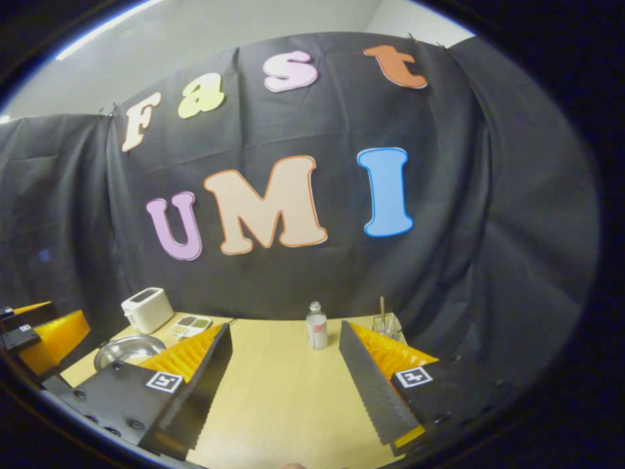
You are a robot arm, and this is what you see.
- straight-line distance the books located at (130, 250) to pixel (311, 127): no books in this image
- pixel (397, 280) depth: 68 cm
- wooden table pixel: (282, 378)
